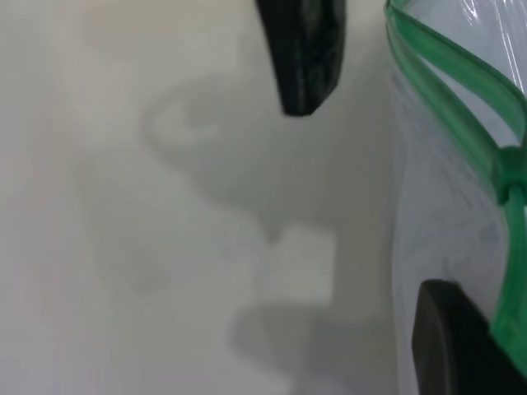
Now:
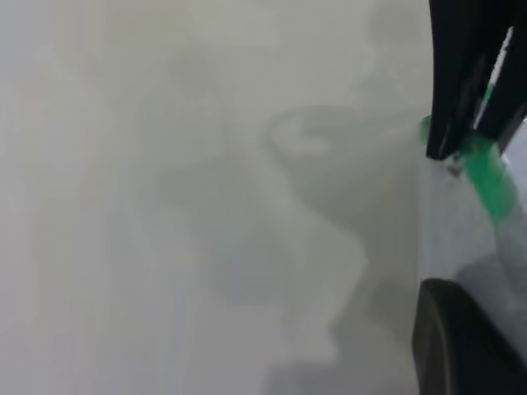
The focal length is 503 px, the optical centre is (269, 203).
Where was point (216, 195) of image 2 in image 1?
[55, 199]
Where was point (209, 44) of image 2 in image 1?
[23, 11]
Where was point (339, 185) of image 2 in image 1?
[204, 164]
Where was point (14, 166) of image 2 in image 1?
out of view
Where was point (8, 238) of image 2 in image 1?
out of view
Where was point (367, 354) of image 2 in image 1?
[258, 357]
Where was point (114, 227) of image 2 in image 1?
out of view
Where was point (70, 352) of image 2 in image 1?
out of view
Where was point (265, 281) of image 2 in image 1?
[130, 294]
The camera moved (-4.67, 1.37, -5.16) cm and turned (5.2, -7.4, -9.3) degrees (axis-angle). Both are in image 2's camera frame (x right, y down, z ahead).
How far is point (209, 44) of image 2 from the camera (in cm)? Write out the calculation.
Match in image 1: (23, 11)
Lens distortion: small
Without the rotation = (23, 11) rotated by (-5.2, 7.4, 9.3) degrees = (133, 40)
Parallax in x = 133 − 209 = -76 px
Pixels from centre = 133 − 269 = -136 px
Depth = (focal length × move right − pixels from centre × move ahead) ÷ parallax = (503 × (-4.67) − (-136) × (-5.16)) ÷ (-76) = (-2349.01 − 701.76) ÷ (-76) = -3050.77 ÷ (-76) = 40.1 cm
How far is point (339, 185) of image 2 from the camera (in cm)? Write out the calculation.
Match in image 1: (204, 164)
Lens distortion: small
Without the rotation = (204, 164) rotated by (-5.2, 7.4, 9.3) degrees = (273, 205)
Parallax in x = 273 − 339 = -66 px
Pixels from centre = 273 − 269 = 4 px
Depth = (focal length × move right − pixels from centre × move ahead) ÷ parallax = (503 × (-4.67) − 4 × (-5.16)) ÷ (-66) = (-2349.01 − (-20.64)) ÷ (-66) = -2328.37 ÷ (-66) = 35.3 cm
